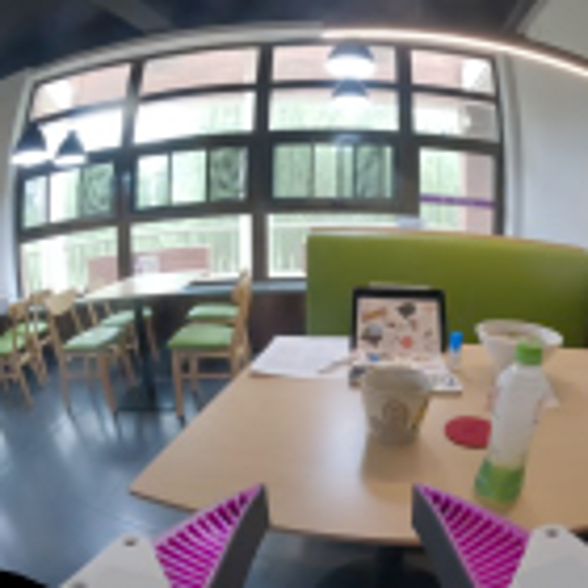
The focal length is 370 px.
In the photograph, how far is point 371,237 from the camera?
147.7cm

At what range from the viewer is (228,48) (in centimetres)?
302.4

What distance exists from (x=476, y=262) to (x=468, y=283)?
0.314ft

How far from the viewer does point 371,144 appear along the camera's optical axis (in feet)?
10.446

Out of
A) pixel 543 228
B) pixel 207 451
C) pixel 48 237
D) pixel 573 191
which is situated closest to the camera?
pixel 207 451

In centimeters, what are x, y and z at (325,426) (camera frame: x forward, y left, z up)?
(54.6, -4.6, -20.5)

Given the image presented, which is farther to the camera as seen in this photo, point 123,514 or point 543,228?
point 543,228

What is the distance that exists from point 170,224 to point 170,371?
1.405m

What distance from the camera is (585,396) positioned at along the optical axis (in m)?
0.549

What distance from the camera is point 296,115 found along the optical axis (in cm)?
319.4

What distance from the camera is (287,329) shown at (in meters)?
3.209

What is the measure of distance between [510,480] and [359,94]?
2.639 m

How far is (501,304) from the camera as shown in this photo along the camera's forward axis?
4.471 ft

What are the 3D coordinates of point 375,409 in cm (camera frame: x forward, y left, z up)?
(47.6, -11.0, -15.7)

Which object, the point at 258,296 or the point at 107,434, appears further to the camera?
the point at 258,296

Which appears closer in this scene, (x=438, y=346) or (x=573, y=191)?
(x=438, y=346)

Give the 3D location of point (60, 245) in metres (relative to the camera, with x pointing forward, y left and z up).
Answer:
(3.409, 2.584, 0.624)

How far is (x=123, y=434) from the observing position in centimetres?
199.4

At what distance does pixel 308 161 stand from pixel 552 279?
96.94 inches

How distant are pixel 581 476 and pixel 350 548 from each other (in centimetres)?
105.6

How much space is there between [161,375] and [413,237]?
230.6 cm

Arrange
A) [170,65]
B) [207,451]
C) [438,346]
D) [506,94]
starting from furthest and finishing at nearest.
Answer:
[170,65] → [506,94] → [438,346] → [207,451]

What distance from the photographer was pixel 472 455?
428mm
